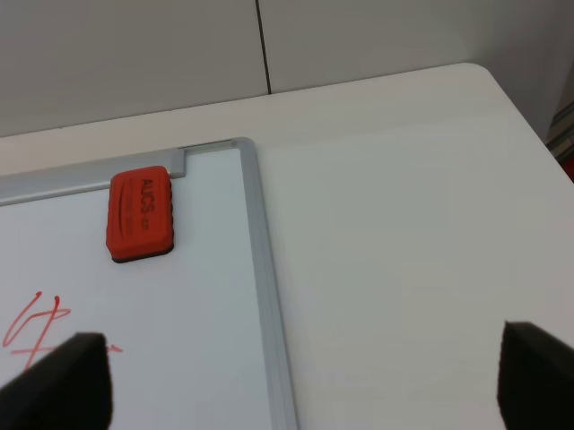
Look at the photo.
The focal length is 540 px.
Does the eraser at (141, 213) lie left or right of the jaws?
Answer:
left
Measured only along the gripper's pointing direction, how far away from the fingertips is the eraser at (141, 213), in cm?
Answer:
37.5
